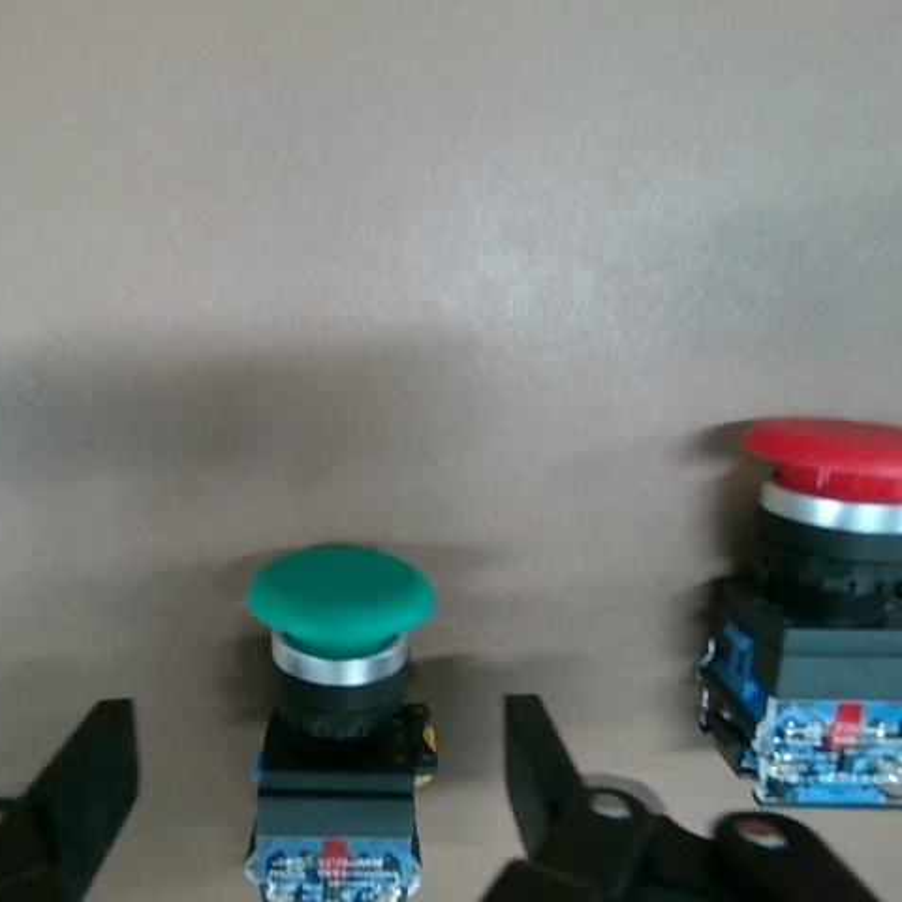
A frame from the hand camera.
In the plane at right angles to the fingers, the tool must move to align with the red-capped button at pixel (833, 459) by 9.8 cm right and 6.2 cm up.
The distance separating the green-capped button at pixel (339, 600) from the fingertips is 3.8 cm.
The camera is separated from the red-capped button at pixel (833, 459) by 13.5 cm.
